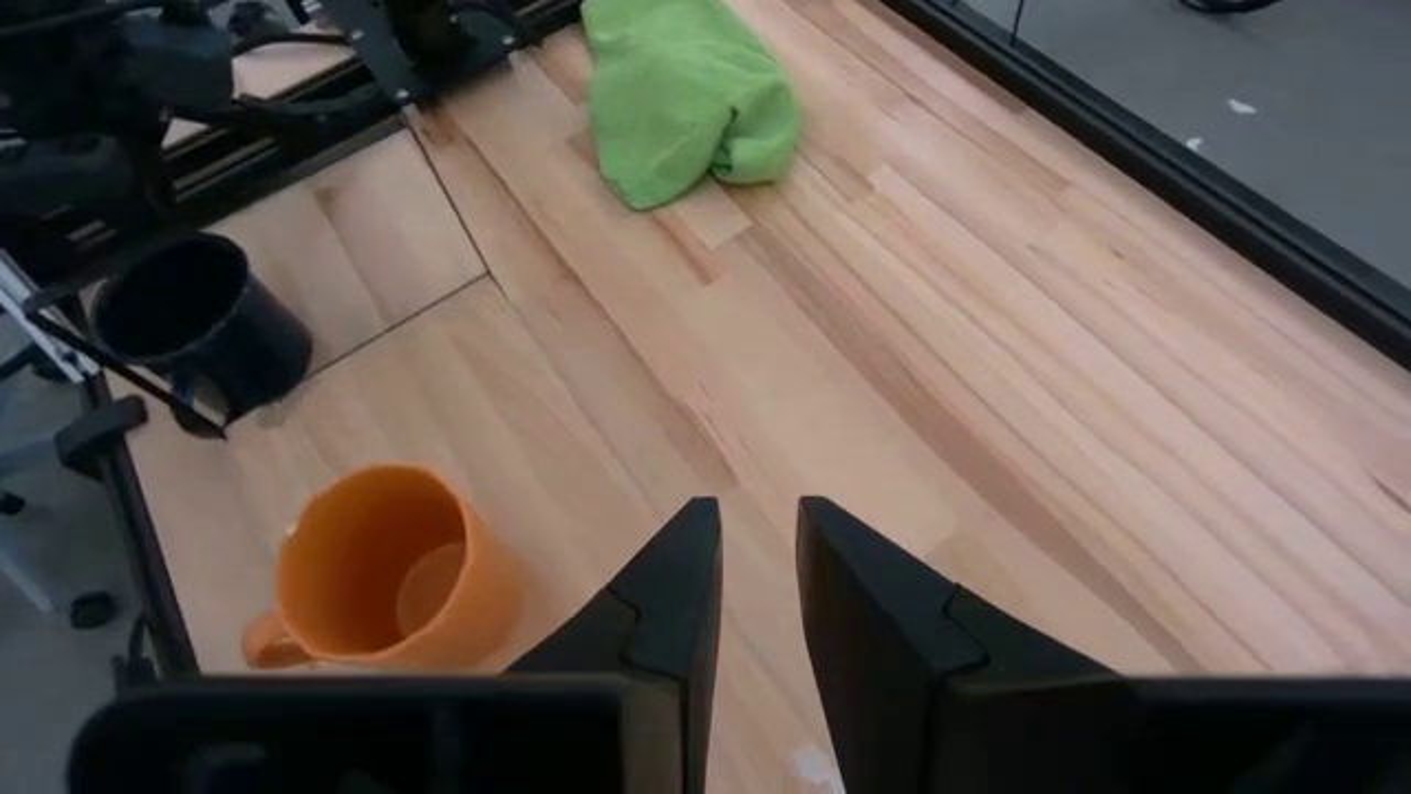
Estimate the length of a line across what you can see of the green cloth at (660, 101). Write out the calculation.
Actual size ≈ 16.7 cm
Edges: (589, 106), (791, 92)
Apparent size = √((791 - 589)² + (106 - 92)²) = 202 px
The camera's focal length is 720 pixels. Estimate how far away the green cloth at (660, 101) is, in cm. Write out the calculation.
Depth = focal length · actual size / apparent size = 720 · 16.7 / 202 = 59.5 cm
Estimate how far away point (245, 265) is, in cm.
46.4
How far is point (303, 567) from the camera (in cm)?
31.3
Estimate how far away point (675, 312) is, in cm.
52.0
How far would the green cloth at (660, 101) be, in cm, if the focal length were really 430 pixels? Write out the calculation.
Depth = focal length · actual size / apparent size = 430 · 16.7 / 202 = 35.5 cm
